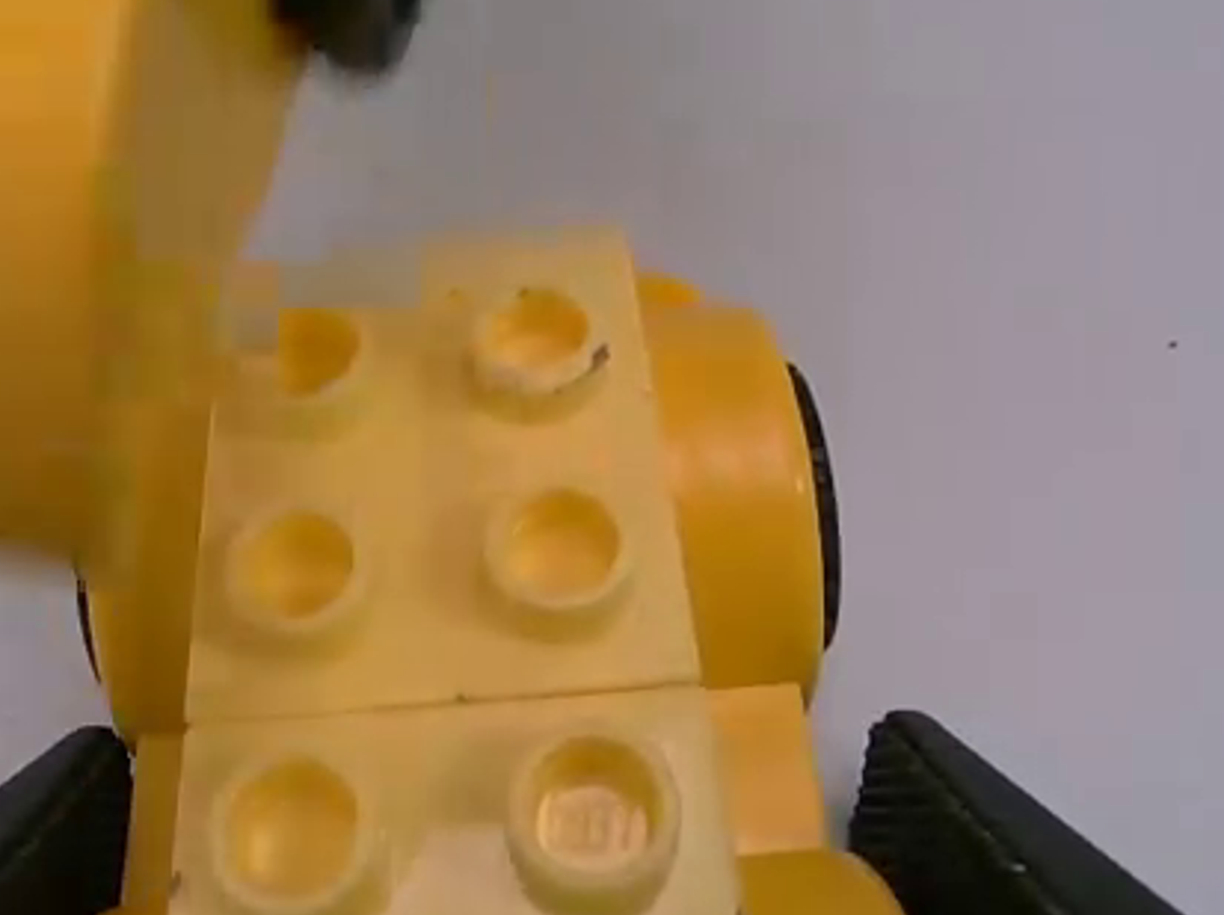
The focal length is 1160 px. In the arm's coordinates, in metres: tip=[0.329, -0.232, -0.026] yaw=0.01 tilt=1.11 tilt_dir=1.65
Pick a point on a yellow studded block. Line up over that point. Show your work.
Yellow studded block: at (440, 886)
Spot straight below the gripper: (499, 786)
Error right in the image ≈ 0.002 m
Error up in the image ≈ -0.014 m
Image right, in the arm's axes = (cos(yaw), sin(yaw)) = (cos(0.01), sin(0.01)) = (1.000, 0.010)
Image up, in the arm's axes = (-sin(yaw), cos(yaw)) = (-0.010, 1.000)
Move = error right × image right + error up × image up = 0.002 × (1.000, 0.010) + (-0.014) × (-0.010, 1.000) = (0.002, -0.014) m
Goal = tip + move = (0.329, -0.232) + (0.002, -0.014) = (0.331, -0.246) m
Length of the move = √(0.002² + (-0.014)²) = 0.014 m
Lined up to begin with (within 0.02 m)? 0.014 < 0.02, so yes
